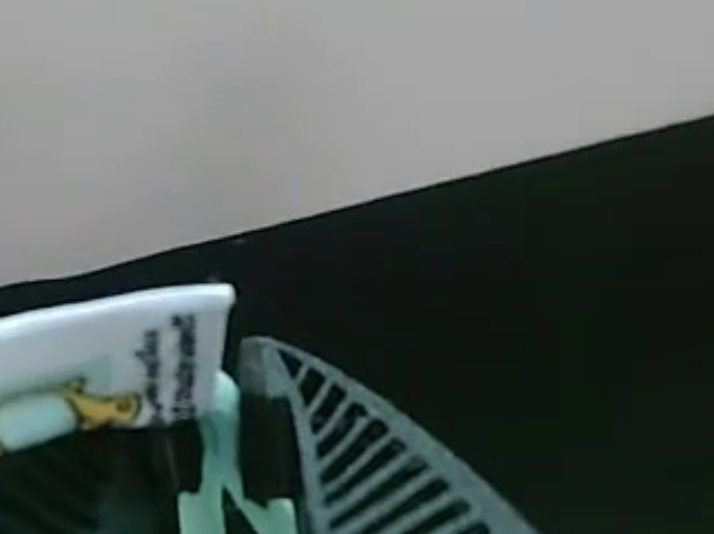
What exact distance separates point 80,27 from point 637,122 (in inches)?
8.37

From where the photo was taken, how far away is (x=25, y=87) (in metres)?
0.37

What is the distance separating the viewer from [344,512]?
0.10m

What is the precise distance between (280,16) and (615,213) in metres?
0.15

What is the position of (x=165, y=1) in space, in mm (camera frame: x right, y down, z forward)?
(-68, -94, 346)

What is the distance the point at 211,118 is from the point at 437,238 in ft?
0.35

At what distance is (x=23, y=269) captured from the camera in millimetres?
449

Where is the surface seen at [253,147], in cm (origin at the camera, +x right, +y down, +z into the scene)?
(-4.1, -4.8, 39.6)

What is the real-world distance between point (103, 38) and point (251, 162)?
0.08 m

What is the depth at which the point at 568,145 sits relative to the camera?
1.299ft

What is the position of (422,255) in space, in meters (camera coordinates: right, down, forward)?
(0.027, -0.005, 0.414)

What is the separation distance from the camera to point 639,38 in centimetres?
36.0

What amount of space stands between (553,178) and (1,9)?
0.729ft

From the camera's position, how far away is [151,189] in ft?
1.35

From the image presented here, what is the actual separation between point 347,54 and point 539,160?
98 mm

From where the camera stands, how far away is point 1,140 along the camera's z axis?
0.39 meters

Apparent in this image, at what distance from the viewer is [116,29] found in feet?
1.16

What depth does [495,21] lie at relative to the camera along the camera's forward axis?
13.92 inches
